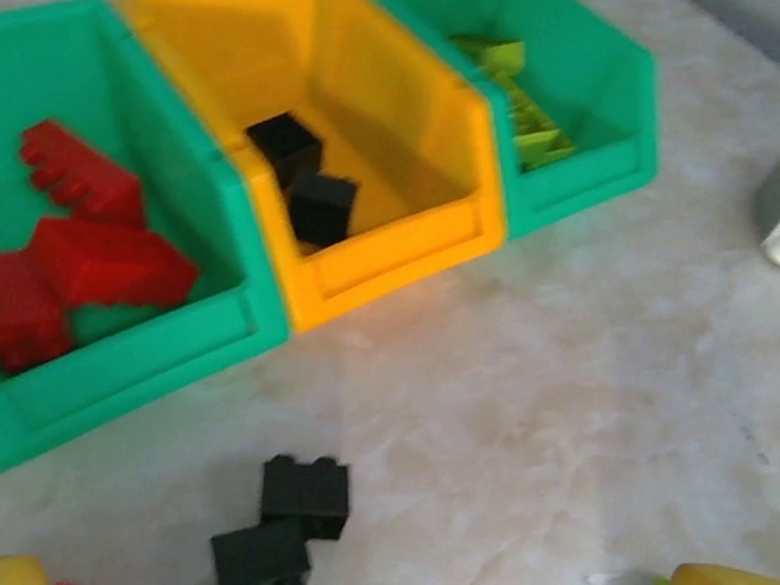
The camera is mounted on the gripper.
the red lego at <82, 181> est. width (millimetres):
30
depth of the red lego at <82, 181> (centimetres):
28.2
